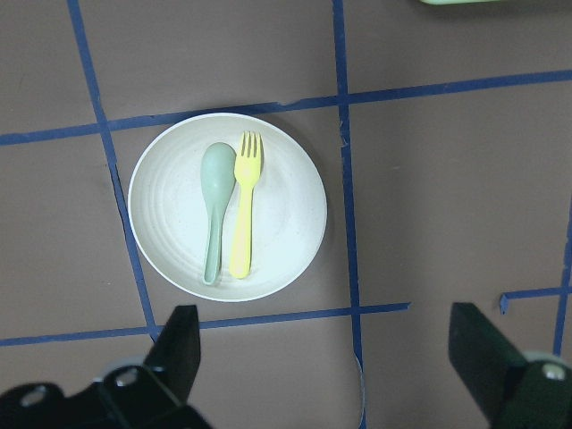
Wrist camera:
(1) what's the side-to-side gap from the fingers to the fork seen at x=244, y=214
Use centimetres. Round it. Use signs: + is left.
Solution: 7
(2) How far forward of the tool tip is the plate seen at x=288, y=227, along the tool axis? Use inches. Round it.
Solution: 11
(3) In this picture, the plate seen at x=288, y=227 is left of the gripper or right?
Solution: left
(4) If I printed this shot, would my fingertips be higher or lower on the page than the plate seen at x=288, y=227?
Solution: lower
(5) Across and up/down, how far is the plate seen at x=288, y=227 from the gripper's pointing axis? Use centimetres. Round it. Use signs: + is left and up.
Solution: 2, -4
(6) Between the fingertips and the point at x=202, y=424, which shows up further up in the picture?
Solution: the fingertips
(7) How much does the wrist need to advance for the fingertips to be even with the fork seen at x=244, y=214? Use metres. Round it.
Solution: 0.28
